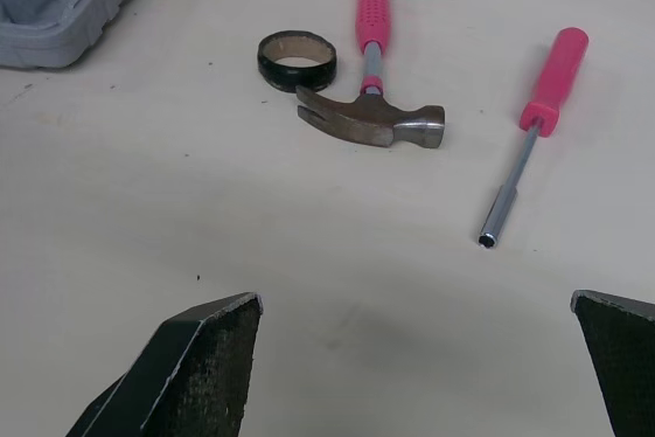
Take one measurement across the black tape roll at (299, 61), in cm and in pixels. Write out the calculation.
True span ≈ 4.0 cm
Edges: (258, 61), (336, 61)
Apparent span = 336 - 258 = 78 px
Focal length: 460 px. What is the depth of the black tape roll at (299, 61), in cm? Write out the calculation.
Distance from the camera = focal length × true span / apparent span = 460 × 4.0 / 78 = 23.6 cm
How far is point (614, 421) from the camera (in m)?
0.085
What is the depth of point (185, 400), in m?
0.065
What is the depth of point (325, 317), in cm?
16.4
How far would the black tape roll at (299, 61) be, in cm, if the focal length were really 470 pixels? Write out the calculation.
Distance from the camera = focal length × true span / apparent span = 470 × 4.0 / 78 = 24.1 cm
